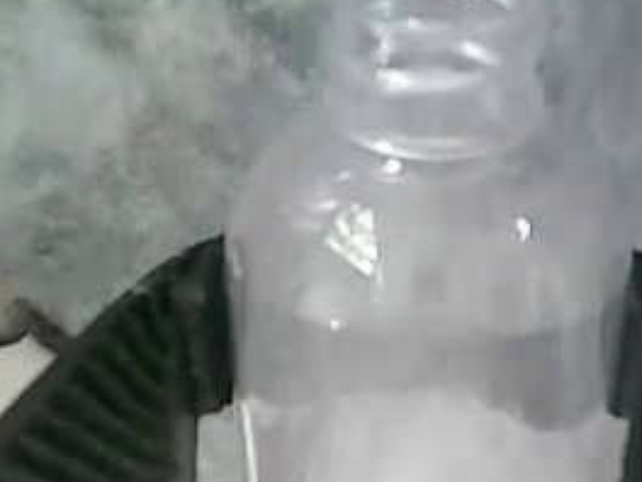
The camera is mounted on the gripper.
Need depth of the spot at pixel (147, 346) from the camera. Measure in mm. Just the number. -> 120
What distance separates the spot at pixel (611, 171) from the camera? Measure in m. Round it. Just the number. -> 0.15
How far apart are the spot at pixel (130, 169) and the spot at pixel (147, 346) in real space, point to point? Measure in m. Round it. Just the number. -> 0.06
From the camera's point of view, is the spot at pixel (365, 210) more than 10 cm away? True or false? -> true
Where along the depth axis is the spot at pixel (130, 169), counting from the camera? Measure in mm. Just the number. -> 175
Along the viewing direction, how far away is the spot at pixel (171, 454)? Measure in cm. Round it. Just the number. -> 11
